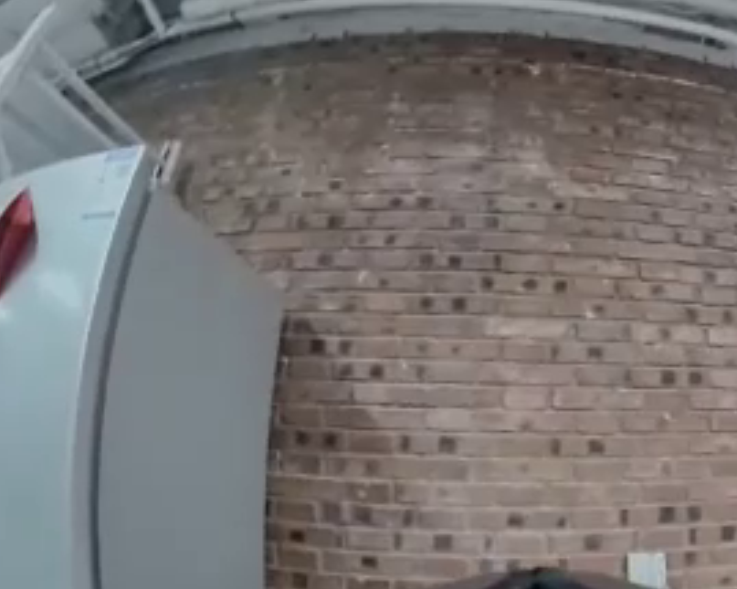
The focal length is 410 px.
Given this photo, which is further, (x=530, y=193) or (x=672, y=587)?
(x=530, y=193)

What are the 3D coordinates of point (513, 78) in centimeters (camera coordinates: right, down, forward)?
(41.3, -71.0, 123.1)

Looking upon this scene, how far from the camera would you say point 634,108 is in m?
1.093

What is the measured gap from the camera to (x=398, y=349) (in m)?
1.014

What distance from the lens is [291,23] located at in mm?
1514

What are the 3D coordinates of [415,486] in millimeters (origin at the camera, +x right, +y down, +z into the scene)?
(87, 436, 890)

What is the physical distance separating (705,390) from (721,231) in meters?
0.484

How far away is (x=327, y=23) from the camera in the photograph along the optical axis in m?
1.476

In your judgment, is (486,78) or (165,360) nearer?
(165,360)

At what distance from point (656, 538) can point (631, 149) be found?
3.600 feet

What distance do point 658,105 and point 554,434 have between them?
1105 mm

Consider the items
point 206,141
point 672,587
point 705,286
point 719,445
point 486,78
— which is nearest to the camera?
point 672,587

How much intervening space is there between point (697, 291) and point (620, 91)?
2.359 ft

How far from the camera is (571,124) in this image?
3.672 feet

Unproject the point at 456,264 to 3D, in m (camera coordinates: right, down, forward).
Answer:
(0.217, -0.080, 1.050)

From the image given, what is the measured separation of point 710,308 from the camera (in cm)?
82.3

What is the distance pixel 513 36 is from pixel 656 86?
1.682ft

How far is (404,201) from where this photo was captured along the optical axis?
1154 millimetres

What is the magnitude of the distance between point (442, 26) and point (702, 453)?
1585 mm

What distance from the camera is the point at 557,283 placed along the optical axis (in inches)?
37.84

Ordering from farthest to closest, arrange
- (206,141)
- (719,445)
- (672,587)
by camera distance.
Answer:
(206,141) → (719,445) → (672,587)

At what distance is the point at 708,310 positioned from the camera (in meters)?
0.823

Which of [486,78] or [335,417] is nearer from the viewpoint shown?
[335,417]
